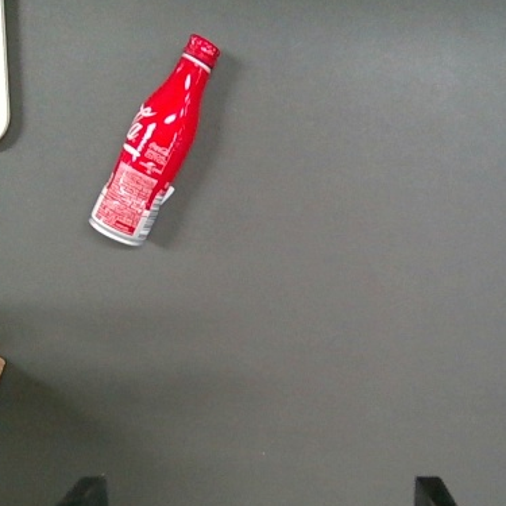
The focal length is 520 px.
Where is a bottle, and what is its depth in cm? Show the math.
Pixel: (161, 138)
Edges: (115, 239), (205, 39)
Apparent size = sqrt((205 - 115)^2 + (239 - 39)^2) = 219 px
True size: about 18.7 cm
Distance from the camera = focal length * true size / apparent size = 520 * 18.7 / 219 = 44.4 cm
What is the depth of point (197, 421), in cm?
54.9
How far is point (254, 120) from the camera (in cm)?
48.0
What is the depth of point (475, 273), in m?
0.51
